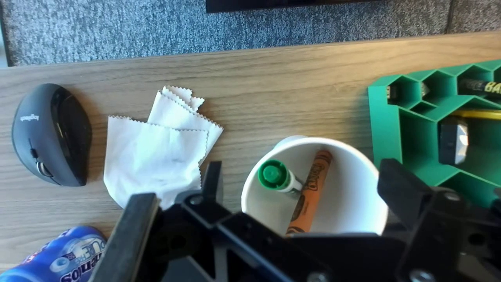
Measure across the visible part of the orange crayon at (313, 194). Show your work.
True size: about 1.4 cm
Edges: (302, 190), (320, 197)
Size in the image = sqrt((320 - 302)^2 + (197 - 190)^2) = 19 px
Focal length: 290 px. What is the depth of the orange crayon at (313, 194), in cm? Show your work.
Distance from the camera = focal length * true size / size in the image = 290 * 1.4 / 19 = 21.4 cm
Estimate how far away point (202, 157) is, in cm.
29.0
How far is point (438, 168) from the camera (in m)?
0.20
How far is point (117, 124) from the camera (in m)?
0.29
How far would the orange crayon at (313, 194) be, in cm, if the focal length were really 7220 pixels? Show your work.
Distance from the camera = focal length * true size / size in the image = 7220 * 1.4 / 19 = 532.0 cm
